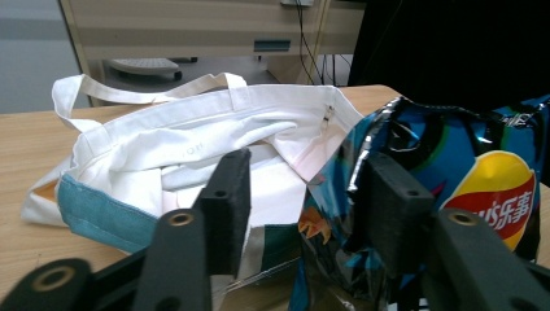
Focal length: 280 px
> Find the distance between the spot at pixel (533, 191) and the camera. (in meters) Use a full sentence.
The range from the camera to the spot at pixel (533, 191) is 0.112 m.
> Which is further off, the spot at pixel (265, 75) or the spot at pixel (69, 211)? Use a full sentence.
From the camera's viewpoint, the farther of the spot at pixel (265, 75) and the spot at pixel (69, 211) is the spot at pixel (265, 75).
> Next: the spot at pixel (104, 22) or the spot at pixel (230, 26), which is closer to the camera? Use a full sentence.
In the comparison between the spot at pixel (104, 22) and the spot at pixel (230, 26), the closer to the camera is the spot at pixel (104, 22).
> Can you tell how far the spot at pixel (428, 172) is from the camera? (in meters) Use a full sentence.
The camera sees the spot at pixel (428, 172) at a depth of 0.101 m.
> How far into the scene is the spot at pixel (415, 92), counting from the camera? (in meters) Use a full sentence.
Seen from the camera, the spot at pixel (415, 92) lies at a depth of 1.513 m.
